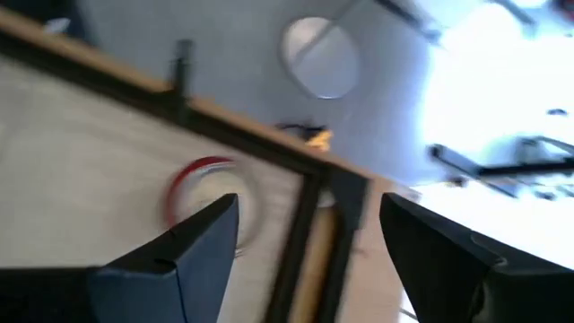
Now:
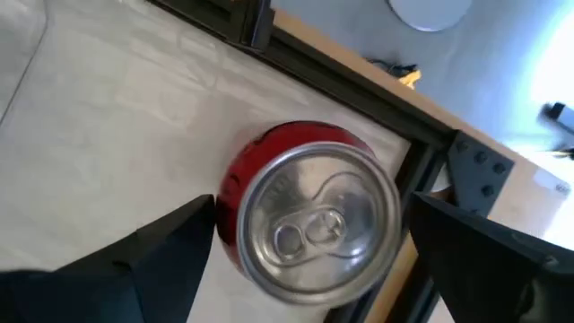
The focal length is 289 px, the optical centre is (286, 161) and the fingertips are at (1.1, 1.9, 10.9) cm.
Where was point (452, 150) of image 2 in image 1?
[330, 176]
